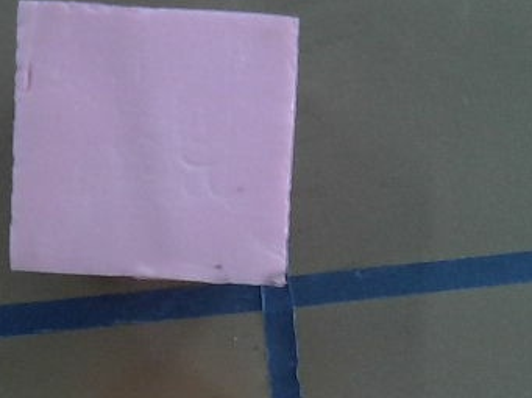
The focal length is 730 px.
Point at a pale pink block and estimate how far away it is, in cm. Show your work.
Pixel: (153, 128)
Opposite edges: (15, 135), (290, 150)
Size in pixels = √((290 - 15)² + (150 - 135)²) = 275 px
Physical size ≈ 6.2 cm
Distance = focal length × physical size / size in pixels = 730 × 6.2 / 275 = 16.5 cm
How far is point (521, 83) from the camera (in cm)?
22.4
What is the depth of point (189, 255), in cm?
16.3
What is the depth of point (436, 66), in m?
0.22
